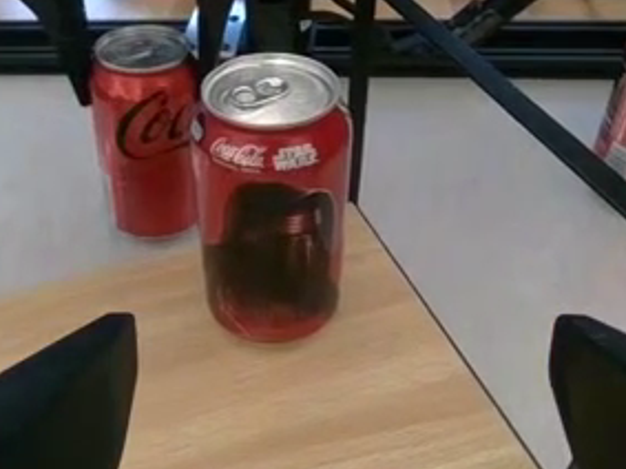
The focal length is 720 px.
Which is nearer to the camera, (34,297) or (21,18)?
(34,297)

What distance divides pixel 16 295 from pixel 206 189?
0.451ft

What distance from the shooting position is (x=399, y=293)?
0.356 meters

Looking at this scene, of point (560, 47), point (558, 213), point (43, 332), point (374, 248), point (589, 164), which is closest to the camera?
point (589, 164)

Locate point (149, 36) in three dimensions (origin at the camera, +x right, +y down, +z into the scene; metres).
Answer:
(-0.096, -0.116, 0.412)

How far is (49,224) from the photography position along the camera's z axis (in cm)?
46.5

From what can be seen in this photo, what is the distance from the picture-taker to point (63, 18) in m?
0.368

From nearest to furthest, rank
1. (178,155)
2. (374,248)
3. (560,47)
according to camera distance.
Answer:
(374,248), (178,155), (560,47)

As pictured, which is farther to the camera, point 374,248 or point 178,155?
point 178,155

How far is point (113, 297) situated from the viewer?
0.354 m

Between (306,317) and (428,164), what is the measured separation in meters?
0.229

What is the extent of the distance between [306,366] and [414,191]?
0.676 ft

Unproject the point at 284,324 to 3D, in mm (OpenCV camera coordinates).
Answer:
(-13, 40, 320)

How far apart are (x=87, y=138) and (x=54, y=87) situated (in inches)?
3.43

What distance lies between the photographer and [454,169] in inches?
20.28

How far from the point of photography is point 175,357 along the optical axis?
326 millimetres

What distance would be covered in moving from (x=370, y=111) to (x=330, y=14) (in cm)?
11.8

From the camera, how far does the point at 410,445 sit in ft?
0.964

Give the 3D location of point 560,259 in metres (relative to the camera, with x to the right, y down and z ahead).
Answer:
(0.149, 0.015, 0.447)

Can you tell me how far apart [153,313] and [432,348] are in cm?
13.3

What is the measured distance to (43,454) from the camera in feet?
0.240

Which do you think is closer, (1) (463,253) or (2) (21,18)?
(1) (463,253)

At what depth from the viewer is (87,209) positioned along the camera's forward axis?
1.567 feet
